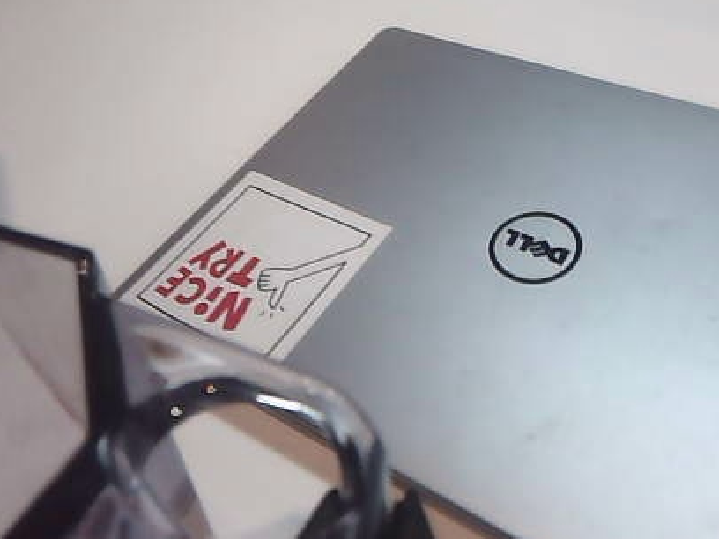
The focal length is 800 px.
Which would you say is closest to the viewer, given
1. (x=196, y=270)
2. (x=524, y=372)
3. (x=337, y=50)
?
(x=524, y=372)

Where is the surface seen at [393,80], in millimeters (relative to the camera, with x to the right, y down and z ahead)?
(18, -104, 434)

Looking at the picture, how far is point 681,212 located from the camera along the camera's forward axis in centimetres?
33.4

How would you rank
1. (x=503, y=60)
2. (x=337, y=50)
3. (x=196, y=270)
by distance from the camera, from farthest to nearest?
(x=337, y=50), (x=503, y=60), (x=196, y=270)

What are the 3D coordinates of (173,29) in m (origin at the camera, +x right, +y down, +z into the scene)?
(-0.126, -0.164, 0.555)

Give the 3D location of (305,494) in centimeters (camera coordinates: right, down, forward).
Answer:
(-2.0, 8.6, 31.9)

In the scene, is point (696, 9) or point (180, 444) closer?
point (180, 444)

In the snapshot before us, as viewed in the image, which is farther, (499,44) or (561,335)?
(499,44)

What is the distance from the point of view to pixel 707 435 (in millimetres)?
272

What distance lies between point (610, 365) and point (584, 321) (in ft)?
0.073

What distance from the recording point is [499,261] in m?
0.340

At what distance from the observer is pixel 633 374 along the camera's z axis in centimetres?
29.3

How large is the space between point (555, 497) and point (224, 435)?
0.141 metres

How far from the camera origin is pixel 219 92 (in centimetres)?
49.8

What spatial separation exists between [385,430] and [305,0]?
13.53 inches

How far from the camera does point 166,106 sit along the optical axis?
500 millimetres

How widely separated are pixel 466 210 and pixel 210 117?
0.193 metres

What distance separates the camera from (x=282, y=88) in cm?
48.6

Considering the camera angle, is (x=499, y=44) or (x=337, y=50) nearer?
(x=499, y=44)

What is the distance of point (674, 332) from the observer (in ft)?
0.983

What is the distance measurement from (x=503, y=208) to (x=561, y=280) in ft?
0.161

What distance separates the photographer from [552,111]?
39.1 centimetres
